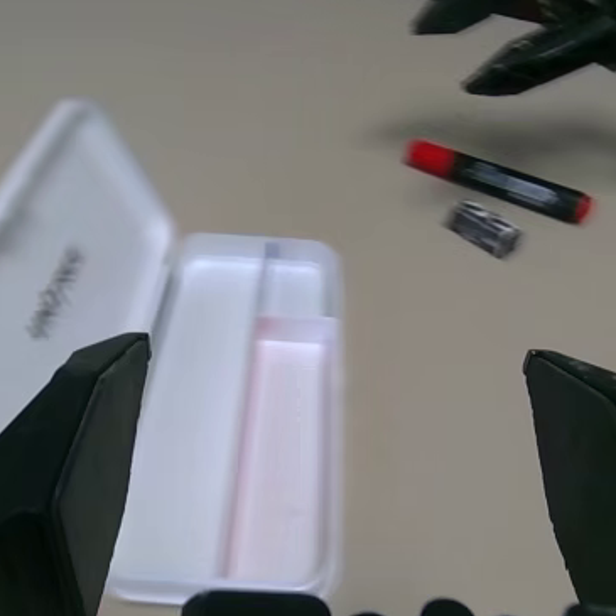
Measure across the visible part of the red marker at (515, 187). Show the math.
Real size ~ 12.2 cm
Edge pixels: (409, 152), (589, 212)
Size in the image = sqrt((589 - 409)**2 + (212 - 152)**2) = 190 px
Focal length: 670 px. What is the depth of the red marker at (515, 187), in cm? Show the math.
Depth = focal length * real size / size in the image = 670 * 12.2 / 190 = 43.0 cm
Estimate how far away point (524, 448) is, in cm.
28.1
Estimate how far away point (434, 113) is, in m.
0.511
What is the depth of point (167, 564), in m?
0.236
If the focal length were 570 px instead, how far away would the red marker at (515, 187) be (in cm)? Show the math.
Depth = focal length * real size / size in the image = 570 * 12.2 / 190 = 36.6 cm
